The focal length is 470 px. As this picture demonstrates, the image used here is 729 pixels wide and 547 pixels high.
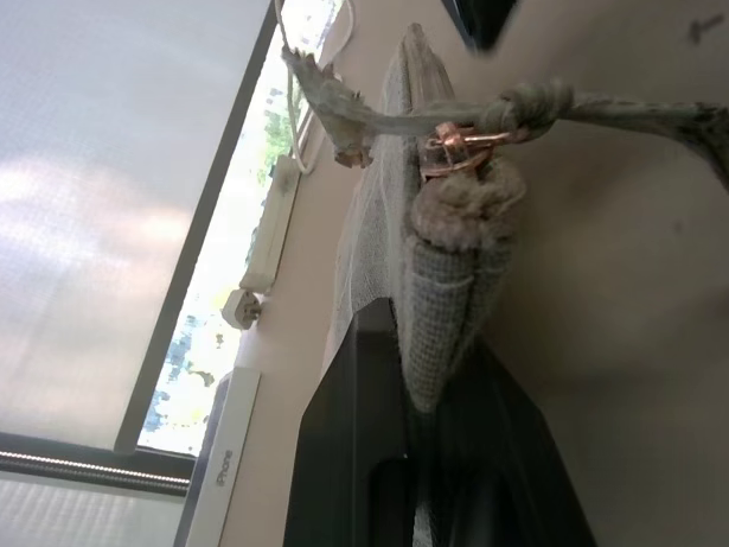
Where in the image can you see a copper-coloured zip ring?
[452,148]

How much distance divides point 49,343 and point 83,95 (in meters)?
0.416

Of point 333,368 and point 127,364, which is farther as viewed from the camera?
point 127,364

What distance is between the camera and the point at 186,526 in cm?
39.8

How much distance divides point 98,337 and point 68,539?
0.959 feet

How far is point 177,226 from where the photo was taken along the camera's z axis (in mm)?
821

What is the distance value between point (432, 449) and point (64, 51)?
3.165ft

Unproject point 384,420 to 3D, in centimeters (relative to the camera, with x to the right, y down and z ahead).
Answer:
(0.2, 1.8, 5.8)

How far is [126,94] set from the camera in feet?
2.673

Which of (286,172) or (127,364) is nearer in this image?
(286,172)

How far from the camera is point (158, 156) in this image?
0.825 meters

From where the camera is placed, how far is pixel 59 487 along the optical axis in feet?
2.194

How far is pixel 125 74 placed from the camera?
820 mm

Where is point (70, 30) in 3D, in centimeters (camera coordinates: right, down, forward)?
(-50.3, -41.7, 78.5)

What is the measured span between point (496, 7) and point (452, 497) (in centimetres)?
11.3

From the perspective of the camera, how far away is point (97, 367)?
0.714 meters

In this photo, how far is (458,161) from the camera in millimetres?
65

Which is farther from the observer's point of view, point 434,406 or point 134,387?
point 134,387
